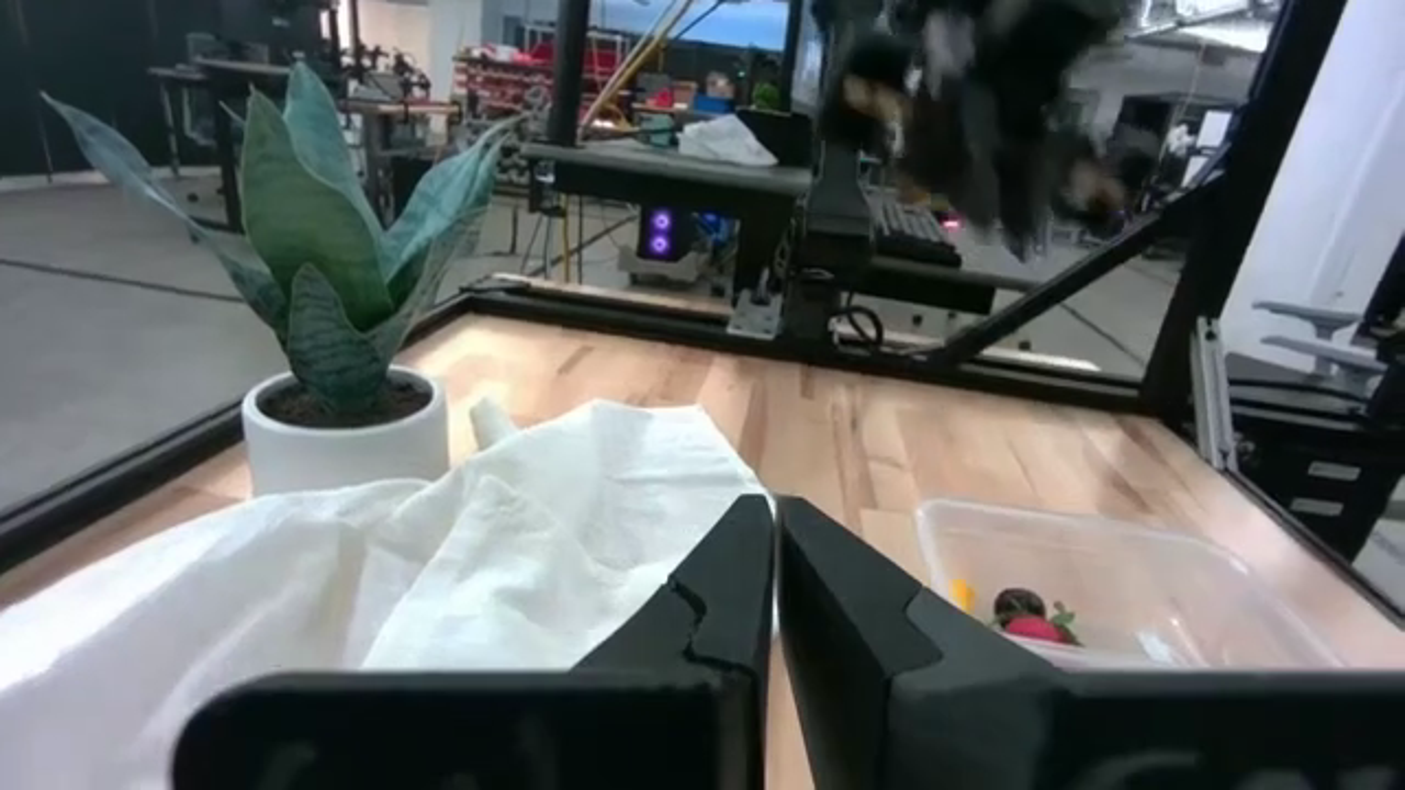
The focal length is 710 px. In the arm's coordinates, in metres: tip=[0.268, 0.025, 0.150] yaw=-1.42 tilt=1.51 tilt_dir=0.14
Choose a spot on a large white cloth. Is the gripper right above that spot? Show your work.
Large white cloth: pixel (440, 547)
Where the gripper would land: below the image
Gap right in the image ~ -0.121 m
Gap up in the image ~ 0.187 m
Image right, in the arm's axes = (cos(yaw), sin(yaw)) = (cos(-1.42), sin(-1.42)) = (0.150, -0.989)
Image up, in the arm's axes = (-sin(yaw), cos(yaw)) = (0.989, 0.150)
Move = gap right * image right + gap up * image up = -0.121 * (0.150, -0.989) + 0.187 * (0.989, 0.150) = (0.167, 0.148) m
Goal = tip + move = (0.268, 0.025) + (0.167, 0.148) = (0.435, 0.173) m
Distance to move = sqrt(0.167**2 + 0.148**2) = 0.223 m
Lined up (within 0.02 m)? 0.223 >= 0.02, so no
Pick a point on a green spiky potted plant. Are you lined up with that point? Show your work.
Green spiky potted plant: pixel (330, 262)
Where the gripper would land: below the image
Gap right in the image ~ -0.176 m
Gap up in the image ~ 0.216 m
Image right, in the arm's axes = (cos(yaw), sin(yaw)) = (cos(-1.42), sin(-1.42)) = (0.150, -0.989)
Image up, in the arm's axes = (-sin(yaw), cos(yaw)) = (0.989, 0.150)
Move = gap right * image right + gap up * image up = -0.176 * (0.150, -0.989) + 0.216 * (0.989, 0.150) = (0.187, 0.206) m
Goal = tip + move = (0.268, 0.025) + (0.187, 0.206) = (0.455, 0.231) m
Distance to move = sqrt(0.187**2 + 0.206**2) = 0.278 m
Lined up (within 0.02 m)? 0.278 >= 0.02, so no
